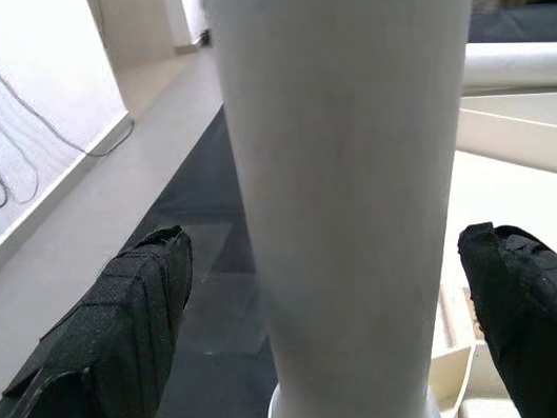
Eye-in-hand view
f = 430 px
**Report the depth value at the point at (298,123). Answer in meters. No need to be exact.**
approx. 0.06 meters

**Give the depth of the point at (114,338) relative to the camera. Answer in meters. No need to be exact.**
approx. 0.07 meters

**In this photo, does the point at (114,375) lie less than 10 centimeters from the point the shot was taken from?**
yes

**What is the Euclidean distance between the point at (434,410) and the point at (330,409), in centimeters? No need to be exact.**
approx. 4 centimeters

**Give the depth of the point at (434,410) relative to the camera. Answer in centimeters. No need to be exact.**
approx. 12 centimeters

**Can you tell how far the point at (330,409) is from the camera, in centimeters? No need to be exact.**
approx. 10 centimeters

